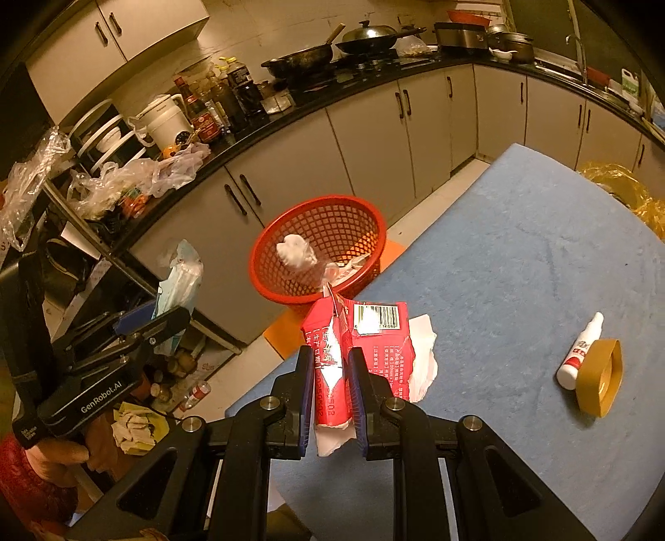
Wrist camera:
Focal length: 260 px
Point (x=262, y=92) appears at a camera distance of 29.2 inches.
From the look of it, point (x=318, y=162) is 32.5 inches from the camera.
The 3D distance between point (x=365, y=194) and point (x=321, y=122) comes to 16.1 inches.
Point (x=321, y=122) is at a depth of 28.7 inches.
